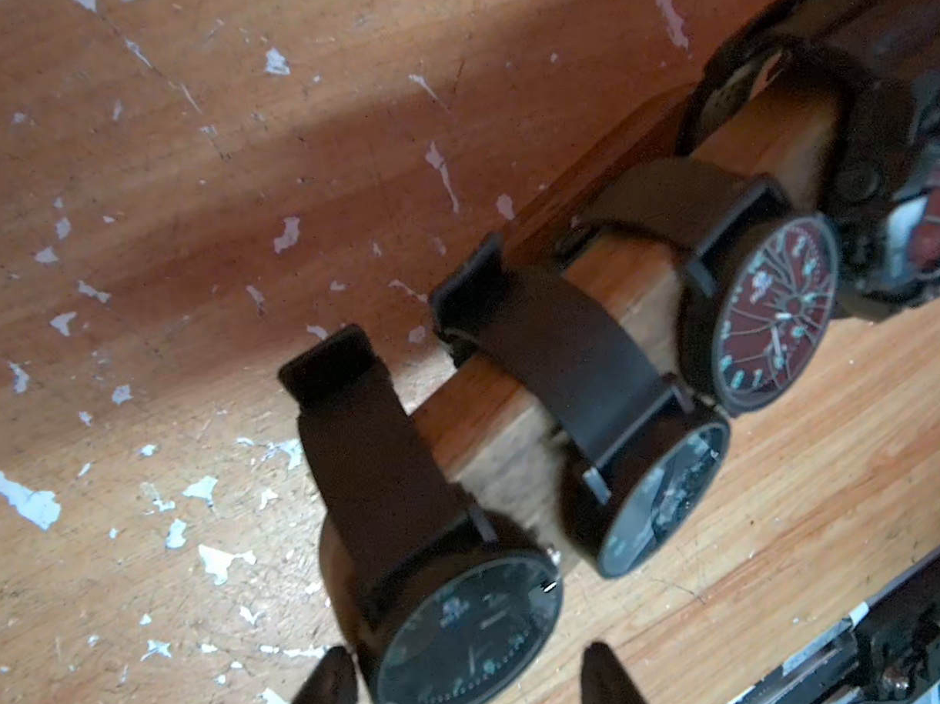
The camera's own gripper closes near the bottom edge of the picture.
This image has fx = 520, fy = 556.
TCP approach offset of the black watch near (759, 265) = 3.5cm
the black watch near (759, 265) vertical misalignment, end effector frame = up 6.1cm
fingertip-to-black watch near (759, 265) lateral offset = right 5.6cm
